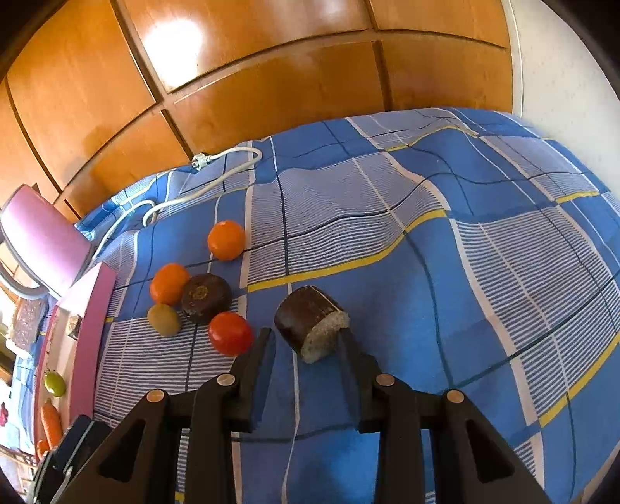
From the camera's viewpoint, the farther of the point at (380, 326) and the point at (388, 273) is the point at (388, 273).
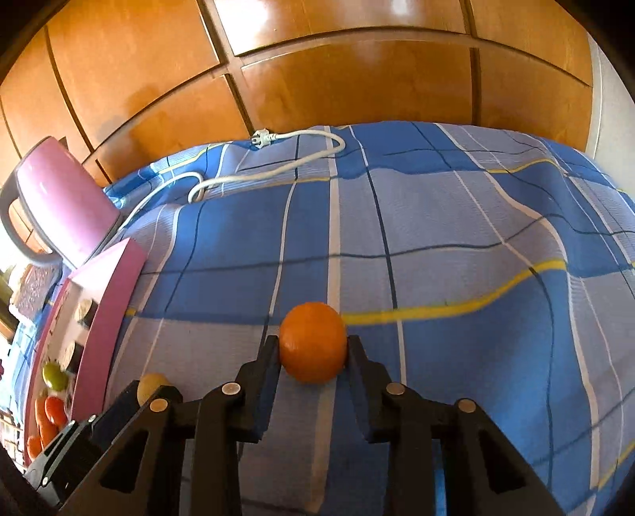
From the camera's viewpoint, the farther of the point at (296, 387) and the point at (295, 166) is the point at (295, 166).
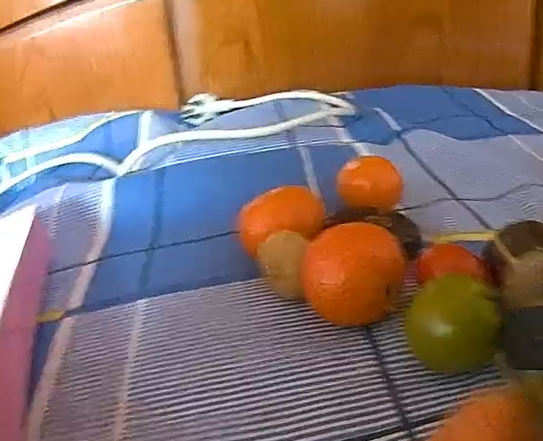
From the camera's viewpoint, the farther of the point at (77, 354) and the point at (472, 336) is the point at (77, 354).
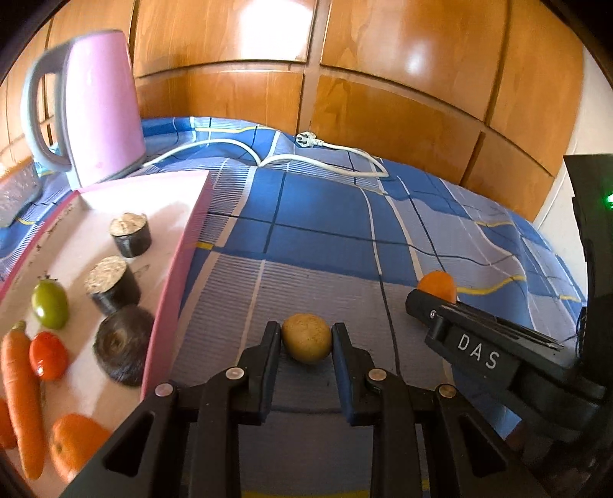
From the camera's viewpoint, the farther of the point at (240, 409) and the point at (474, 271) is the point at (474, 271).
